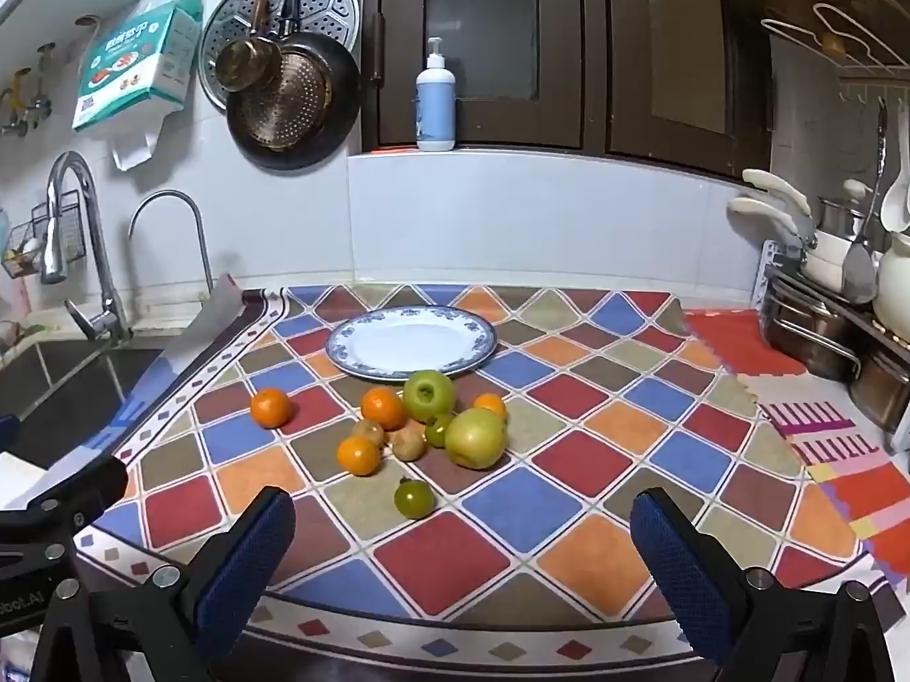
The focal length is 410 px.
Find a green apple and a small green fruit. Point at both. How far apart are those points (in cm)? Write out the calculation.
Green apple: at (428, 394), depth ~ 37.4 cm
Small green fruit: at (414, 499), depth ~ 28.1 cm
Gap across the image ~ 7.0 cm
Depth gap = 37.4 - 28.1 = 9.3 cm
Straight-line distance = sqrt(gap across the image**2 + depth gap**2) = sqrt(7.0**2 + 9.3**2) = 11.6 cm
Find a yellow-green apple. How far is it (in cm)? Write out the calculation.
Location: (475, 437)
Edge pixels: (476, 406), (476, 470)
Size in pixels = 470 - 406 = 64 px
True size ~ 5.2 cm
Distance from the camera = focal length * true size / size in pixels = 410 * 5.2 / 64 = 33.3 cm
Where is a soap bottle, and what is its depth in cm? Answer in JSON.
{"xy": [434, 102], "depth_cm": 52.0}
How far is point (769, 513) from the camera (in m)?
0.266
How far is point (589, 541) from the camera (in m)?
0.267
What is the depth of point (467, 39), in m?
0.525
